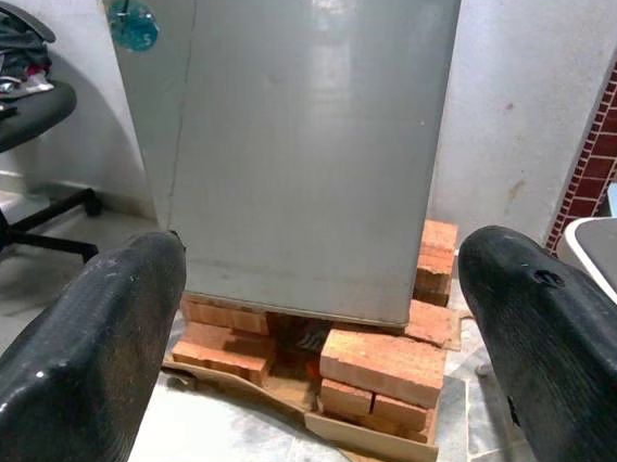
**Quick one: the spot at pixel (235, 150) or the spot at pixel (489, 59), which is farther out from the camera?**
The spot at pixel (489, 59) lies farther out.

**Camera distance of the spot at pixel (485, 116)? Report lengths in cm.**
I'd estimate 94.6 centimetres.

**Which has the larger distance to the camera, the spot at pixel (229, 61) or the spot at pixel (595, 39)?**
the spot at pixel (595, 39)

